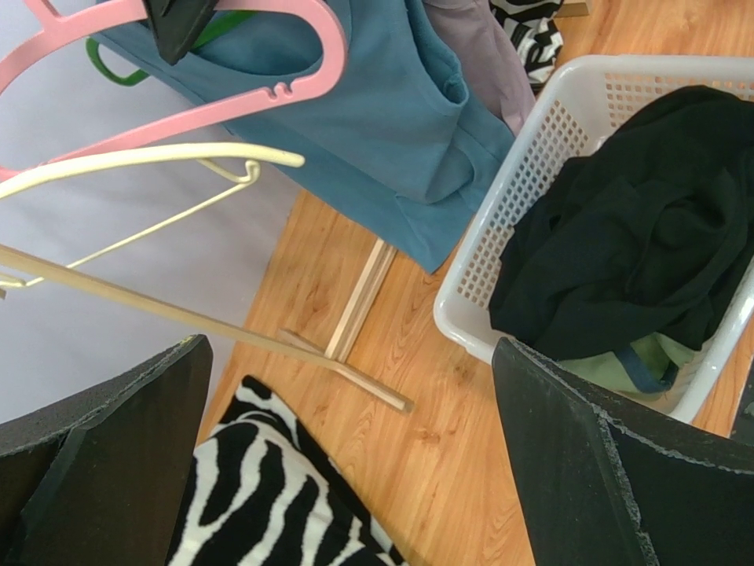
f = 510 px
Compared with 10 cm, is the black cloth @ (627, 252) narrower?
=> no
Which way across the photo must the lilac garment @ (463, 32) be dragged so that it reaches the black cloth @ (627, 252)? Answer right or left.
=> right
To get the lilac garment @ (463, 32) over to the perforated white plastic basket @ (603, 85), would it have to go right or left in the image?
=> right
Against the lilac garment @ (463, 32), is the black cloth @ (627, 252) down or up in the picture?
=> down
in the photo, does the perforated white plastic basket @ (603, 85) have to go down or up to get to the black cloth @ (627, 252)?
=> down
